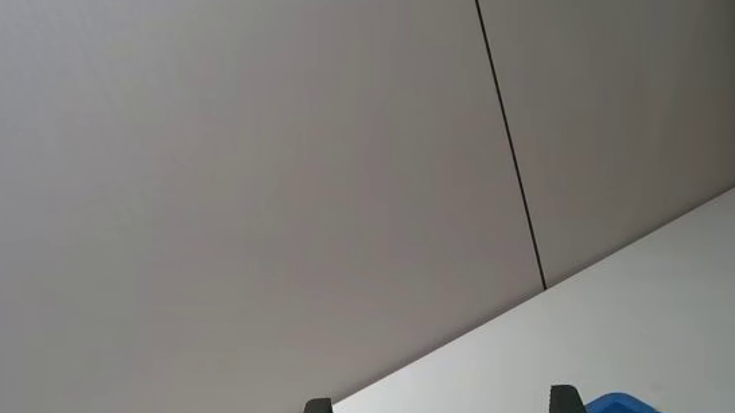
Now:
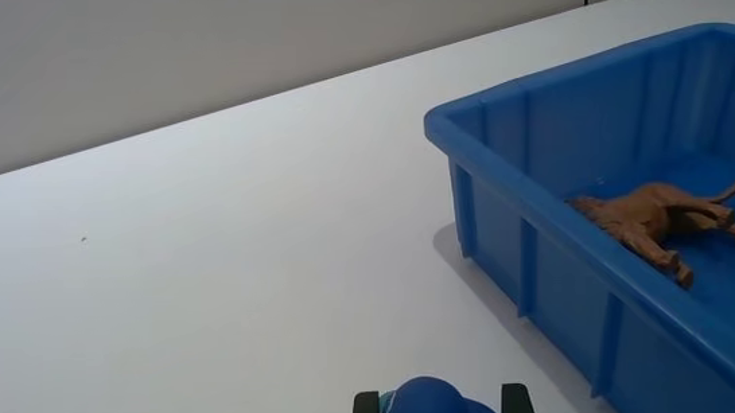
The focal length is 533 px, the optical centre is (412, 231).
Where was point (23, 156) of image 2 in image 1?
out of view
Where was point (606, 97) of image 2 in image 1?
out of view
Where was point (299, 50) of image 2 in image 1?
[304, 387]
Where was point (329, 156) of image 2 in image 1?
out of view
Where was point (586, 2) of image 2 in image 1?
[544, 285]
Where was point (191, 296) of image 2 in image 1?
out of view
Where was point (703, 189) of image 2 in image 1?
out of view
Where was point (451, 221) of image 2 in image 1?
out of view
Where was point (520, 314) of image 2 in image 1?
out of view
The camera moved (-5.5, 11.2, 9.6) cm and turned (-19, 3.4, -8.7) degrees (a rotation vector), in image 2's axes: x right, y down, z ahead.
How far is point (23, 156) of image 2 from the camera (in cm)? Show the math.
In image 1: out of view, so can't triangulate
Depth by eye ≈ 40.2 cm
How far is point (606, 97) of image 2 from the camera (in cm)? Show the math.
In image 1: out of view, so can't triangulate
Depth by eye ≈ 26.3 cm
